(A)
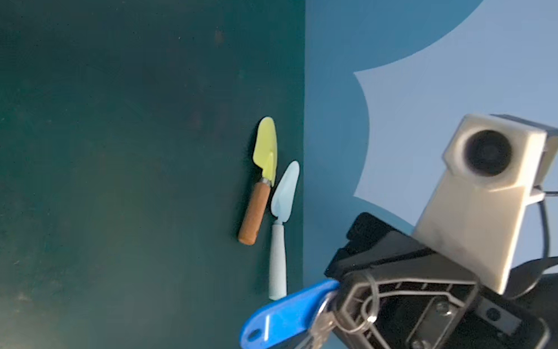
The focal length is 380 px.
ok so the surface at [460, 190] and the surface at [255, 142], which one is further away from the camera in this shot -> the surface at [255, 142]
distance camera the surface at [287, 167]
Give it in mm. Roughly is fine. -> 584 millimeters
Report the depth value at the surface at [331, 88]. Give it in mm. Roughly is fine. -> 726 millimeters
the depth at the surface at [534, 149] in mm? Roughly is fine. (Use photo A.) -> 203 millimeters
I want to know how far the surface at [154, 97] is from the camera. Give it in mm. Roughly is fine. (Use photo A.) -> 341 millimeters
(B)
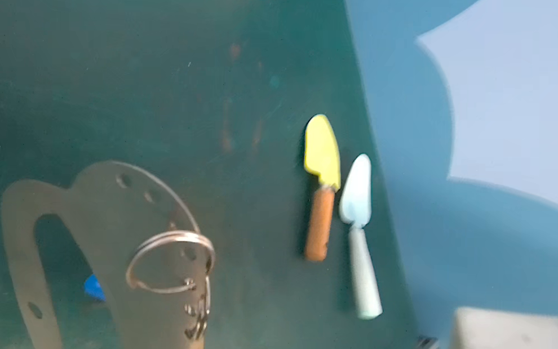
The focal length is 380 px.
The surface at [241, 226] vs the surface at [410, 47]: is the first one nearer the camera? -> yes
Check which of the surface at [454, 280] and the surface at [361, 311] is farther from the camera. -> the surface at [454, 280]
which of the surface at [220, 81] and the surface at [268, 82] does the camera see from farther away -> the surface at [268, 82]
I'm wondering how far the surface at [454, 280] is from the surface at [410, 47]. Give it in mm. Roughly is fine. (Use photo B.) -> 344 millimeters
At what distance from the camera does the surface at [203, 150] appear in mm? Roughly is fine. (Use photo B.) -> 357 millimeters
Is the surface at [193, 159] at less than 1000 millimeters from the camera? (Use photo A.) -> yes
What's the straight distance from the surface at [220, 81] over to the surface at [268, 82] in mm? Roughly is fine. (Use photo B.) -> 79 millimeters
